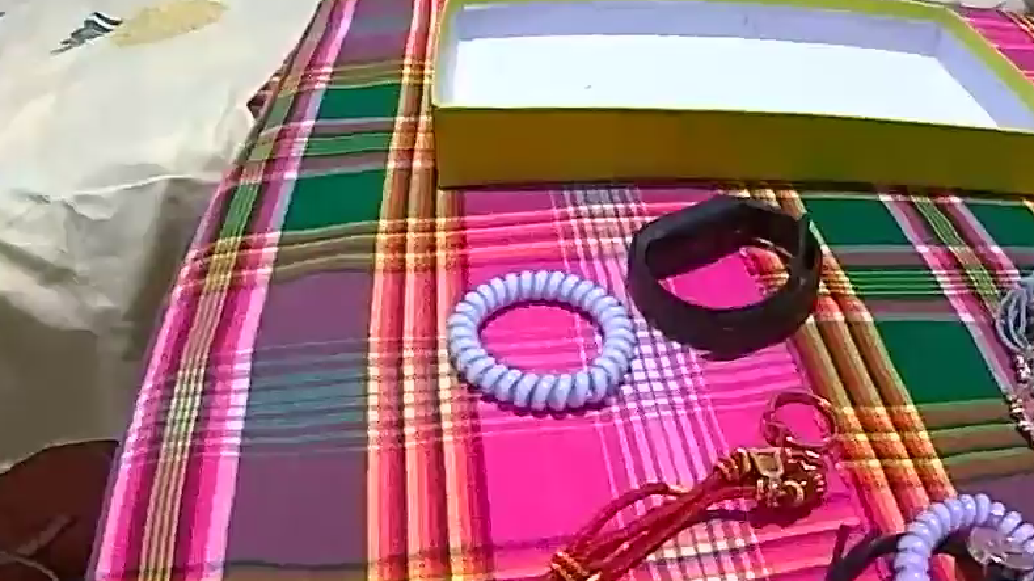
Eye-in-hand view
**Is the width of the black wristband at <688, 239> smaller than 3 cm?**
no

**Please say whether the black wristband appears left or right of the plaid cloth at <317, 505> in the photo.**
right

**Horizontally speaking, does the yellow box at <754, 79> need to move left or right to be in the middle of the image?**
left

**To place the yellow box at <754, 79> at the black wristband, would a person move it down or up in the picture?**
down

